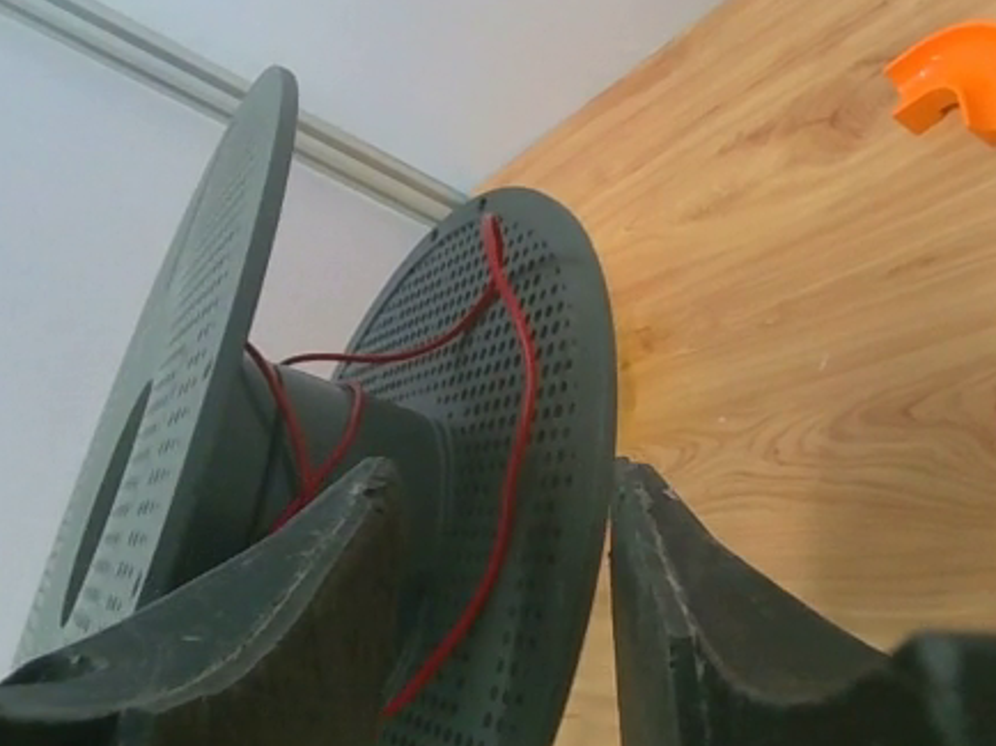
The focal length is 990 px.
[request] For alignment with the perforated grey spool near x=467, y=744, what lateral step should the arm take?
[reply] 0.005 m to the left
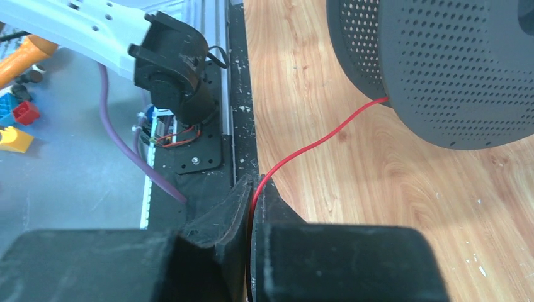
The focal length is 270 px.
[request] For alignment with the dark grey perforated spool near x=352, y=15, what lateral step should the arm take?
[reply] 0.063 m to the right
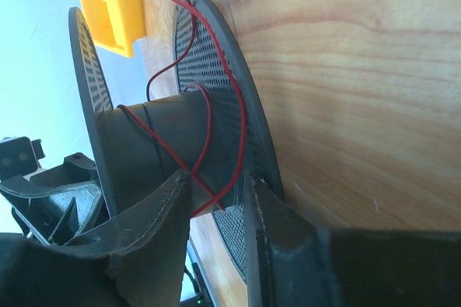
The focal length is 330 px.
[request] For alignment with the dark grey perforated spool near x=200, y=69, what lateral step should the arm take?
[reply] 0.011 m to the left
